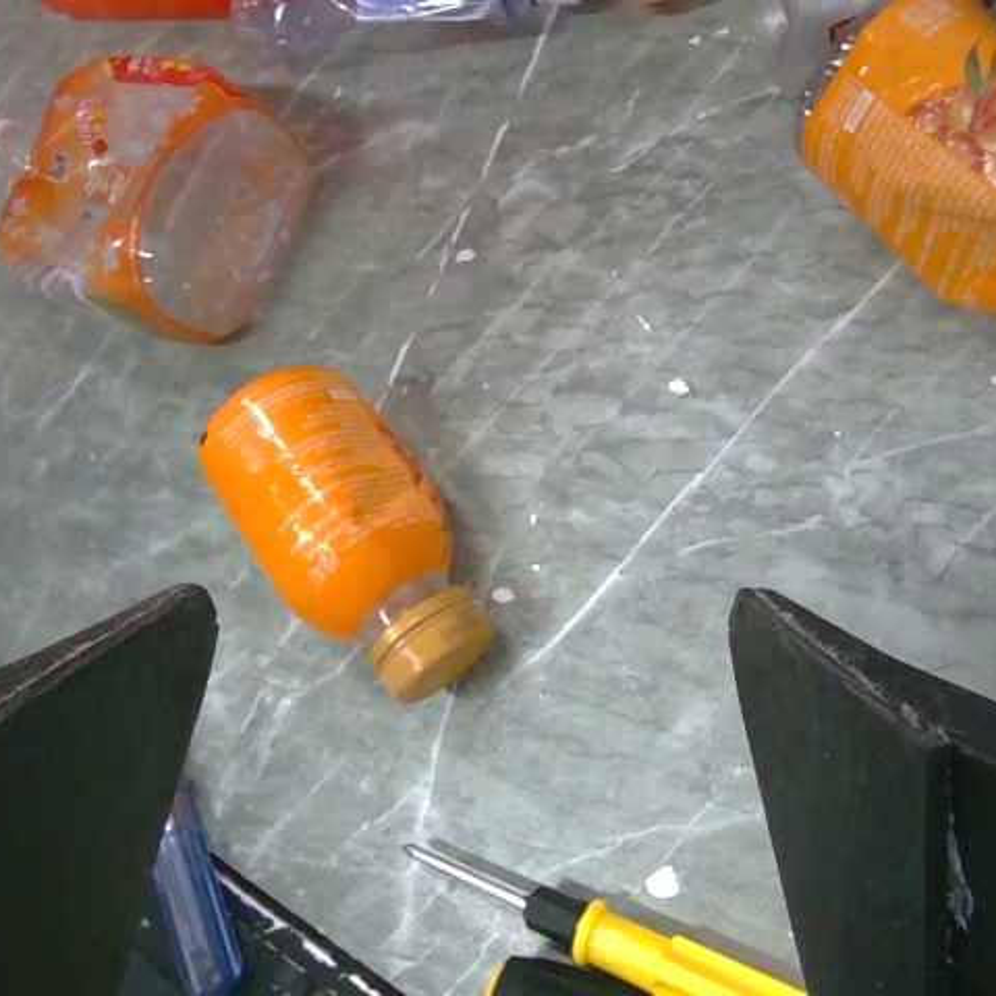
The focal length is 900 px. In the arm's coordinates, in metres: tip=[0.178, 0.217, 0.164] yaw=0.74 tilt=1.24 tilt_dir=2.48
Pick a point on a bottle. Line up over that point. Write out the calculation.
Bottle: pixel (326, 496)
Going straight down, the gripper lands at: (709, 699)
Error right in the picture ≈ -0.103 m
Error up in the picture ≈ 0.062 m
Picture right, in the arm's axes = (cos(yaw), sin(yaw)) = (cos(0.74), sin(0.74)) = (0.738, 0.674)
Picture up, in the arm's axes = (-sin(yaw), cos(yaw)) = (-0.674, 0.738)
Move = error right · picture right + error up · picture up = -0.103 · (0.738, 0.674) + 0.062 · (-0.674, 0.738) = (-0.118, -0.024) m
Goal = tip + move = (0.178, 0.217) + (-0.118, -0.024) = (0.060, 0.193) m
Length of the move = √((-0.118)² + (-0.024)²) = 0.120 m
Already lined up (within 0.02 m)? 0.120 ≥ 0.02, so no
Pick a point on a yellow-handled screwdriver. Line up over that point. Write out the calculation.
Yellow-handled screwdriver: pixel (590, 943)
Going straight down, the gripper lands at: (709, 699)
Error right in the picture ≈ -0.034 m
Error up in the picture ≈ -0.069 m
Picture right, in the arm's axes = (cos(yaw), sin(yaw)) = (cos(0.74), sin(0.74)) = (0.738, 0.674)
Picture up, in the arm's axes = (-sin(yaw), cos(yaw)) = (-0.674, 0.738)
Move = error right · picture right + error up · picture up = -0.034 · (0.738, 0.674) + (-0.069) · (-0.674, 0.738) = (0.021, -0.074) m
Goal = tip + move = (0.178, 0.217) + (0.021, -0.074) = (0.199, 0.143) m
Length of the move = √(0.021² + (-0.074)²) = 0.077 m
Already lined up (within 0.02 m)? 0.077 ≥ 0.02, so no
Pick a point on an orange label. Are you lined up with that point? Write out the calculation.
Orange label: pixel (986, 177)
Going straight down, the gripper lands at: (709, 699)
Error right in the picture ≈ 0.096 m
Error up in the picture ≈ 0.121 m
Picture right, in the arm's axes = (cos(yaw), sin(yaw)) = (cos(0.74), sin(0.74)) = (0.738, 0.674)
Picture up, in the arm's axes = (-sin(yaw), cos(yaw)) = (-0.674, 0.738)
Move = error right · picture right + error up · picture up = 0.096 · (0.738, 0.674) + 0.121 · (-0.674, 0.738) = (-0.011, 0.154) m
Goal = tip + move = (0.178, 0.217) + (-0.011, 0.154) = (0.167, 0.371) m
Length of the move = √((-0.011)² + 0.154²) = 0.154 m
Lined up (within 0.02 m)? 0.154 ≥ 0.02, so no
